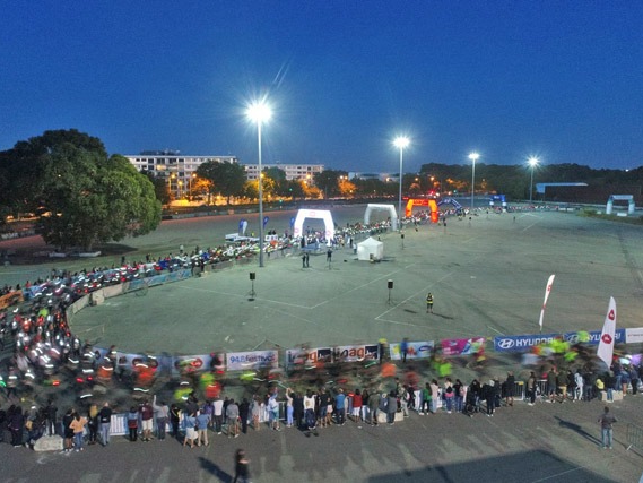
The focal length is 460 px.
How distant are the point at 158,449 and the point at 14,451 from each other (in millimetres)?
3360

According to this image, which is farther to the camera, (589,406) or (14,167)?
(14,167)

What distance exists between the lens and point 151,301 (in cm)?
2544

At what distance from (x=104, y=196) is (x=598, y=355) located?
3834cm

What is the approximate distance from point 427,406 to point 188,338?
10.4 metres

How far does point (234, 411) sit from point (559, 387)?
950 cm

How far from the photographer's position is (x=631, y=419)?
12.6 metres

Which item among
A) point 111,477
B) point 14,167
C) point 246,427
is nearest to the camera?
point 111,477

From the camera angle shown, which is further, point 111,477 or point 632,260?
point 632,260

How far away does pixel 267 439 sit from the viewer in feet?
37.7

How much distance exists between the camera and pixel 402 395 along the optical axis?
42.0ft

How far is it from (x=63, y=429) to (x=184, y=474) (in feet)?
11.3

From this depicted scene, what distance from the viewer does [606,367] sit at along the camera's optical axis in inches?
609

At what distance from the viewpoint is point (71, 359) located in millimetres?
14848

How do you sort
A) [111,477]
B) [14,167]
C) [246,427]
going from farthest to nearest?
[14,167] > [246,427] > [111,477]

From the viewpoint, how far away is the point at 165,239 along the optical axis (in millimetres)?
53659

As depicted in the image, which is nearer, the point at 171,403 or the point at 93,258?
the point at 171,403

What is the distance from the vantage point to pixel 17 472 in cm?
977

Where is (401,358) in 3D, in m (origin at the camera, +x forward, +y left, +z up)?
(16.46, -2.84, -4.14)

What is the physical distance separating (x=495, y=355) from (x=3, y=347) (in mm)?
18699

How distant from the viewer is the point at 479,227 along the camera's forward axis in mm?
69081

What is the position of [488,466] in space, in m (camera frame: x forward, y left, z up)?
(10.33, -3.70, -4.99)

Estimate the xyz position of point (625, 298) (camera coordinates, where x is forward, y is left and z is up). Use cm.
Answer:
(2680, -1731, -322)
